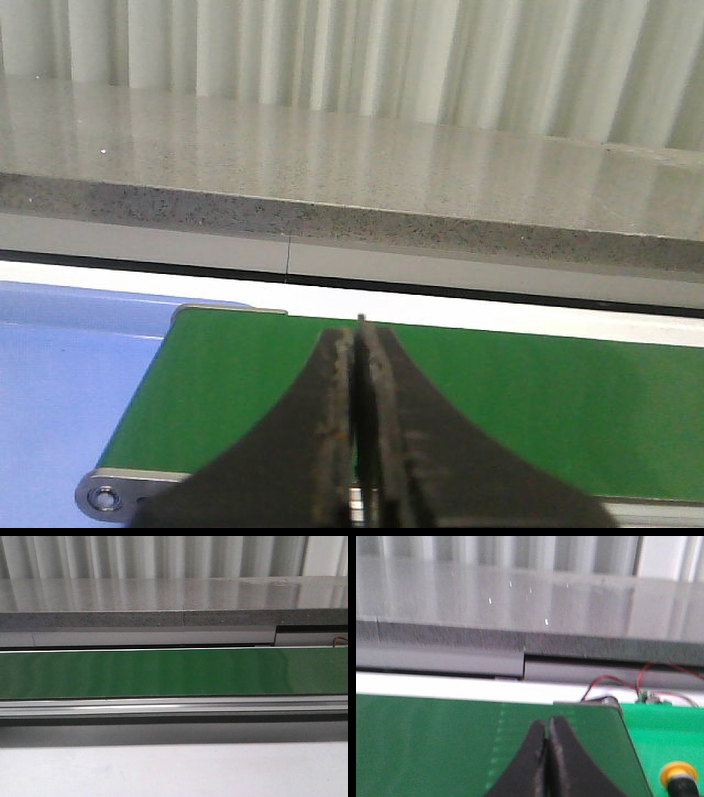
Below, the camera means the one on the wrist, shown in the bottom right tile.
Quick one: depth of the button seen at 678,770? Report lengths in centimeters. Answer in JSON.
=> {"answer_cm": 36.3}
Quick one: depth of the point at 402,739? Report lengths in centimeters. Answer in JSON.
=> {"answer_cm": 32.6}
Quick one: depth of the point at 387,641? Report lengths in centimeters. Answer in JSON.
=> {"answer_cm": 55.4}
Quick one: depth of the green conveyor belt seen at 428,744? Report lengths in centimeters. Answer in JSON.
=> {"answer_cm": 32.1}
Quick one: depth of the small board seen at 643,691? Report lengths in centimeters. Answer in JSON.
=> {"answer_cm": 58.0}
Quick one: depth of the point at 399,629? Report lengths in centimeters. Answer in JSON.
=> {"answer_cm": 54.6}
